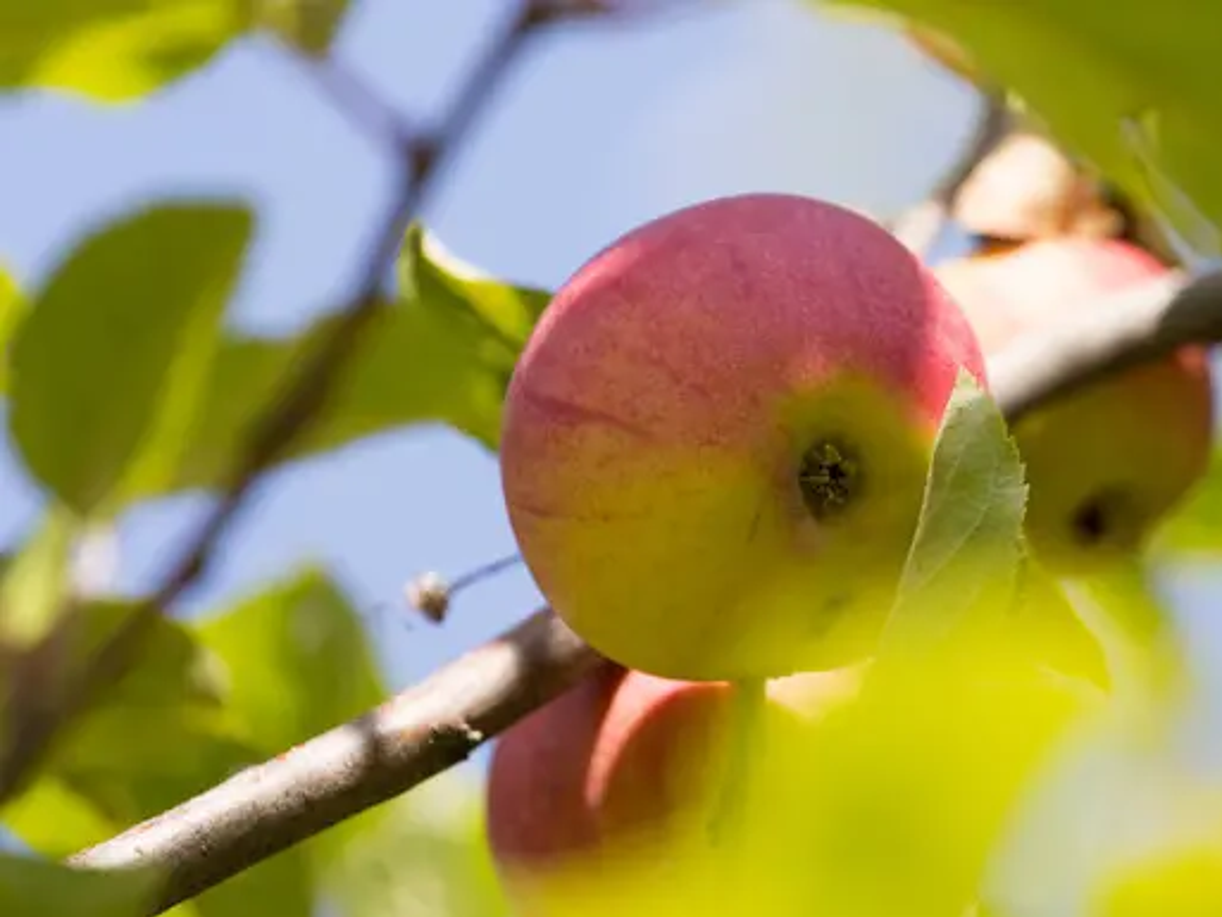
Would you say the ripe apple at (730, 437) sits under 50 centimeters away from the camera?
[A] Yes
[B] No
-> [A]
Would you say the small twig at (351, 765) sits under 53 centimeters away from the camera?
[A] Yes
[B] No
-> [A]
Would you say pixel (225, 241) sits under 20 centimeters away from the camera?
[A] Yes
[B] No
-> [B]
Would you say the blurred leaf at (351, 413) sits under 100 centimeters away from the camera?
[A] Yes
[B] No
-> [A]
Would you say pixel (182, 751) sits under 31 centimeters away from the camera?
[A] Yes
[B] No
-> [B]
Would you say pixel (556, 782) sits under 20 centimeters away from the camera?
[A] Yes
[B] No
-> [B]
